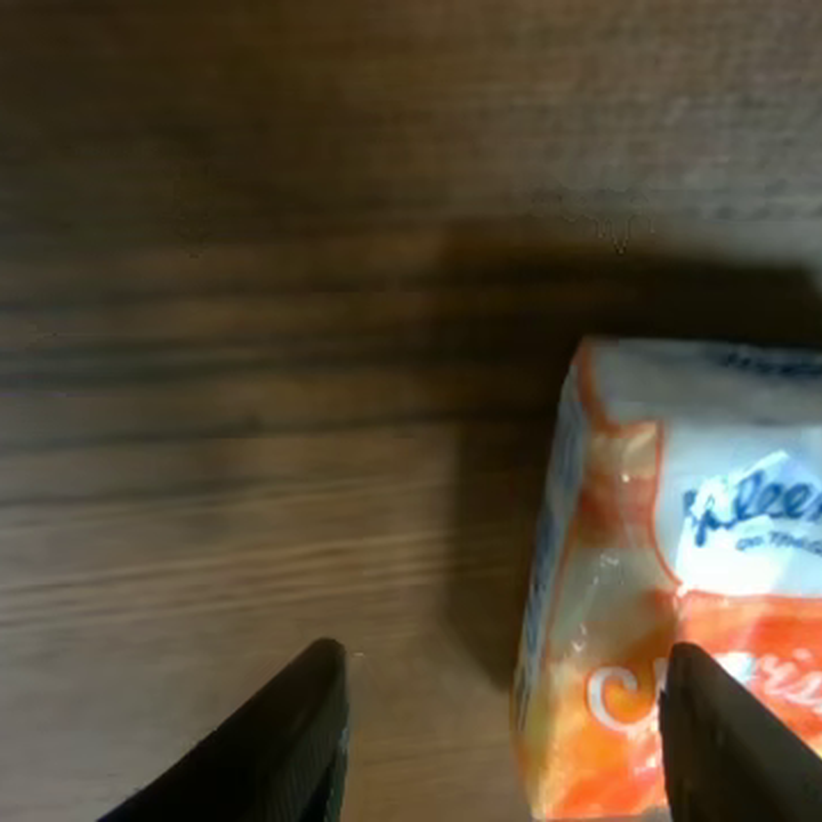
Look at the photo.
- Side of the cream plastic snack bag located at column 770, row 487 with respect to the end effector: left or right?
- Right
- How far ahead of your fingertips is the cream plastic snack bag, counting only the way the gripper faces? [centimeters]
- 0.6 centimeters
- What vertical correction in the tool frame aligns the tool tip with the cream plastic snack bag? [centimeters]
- Up 2.5 centimeters
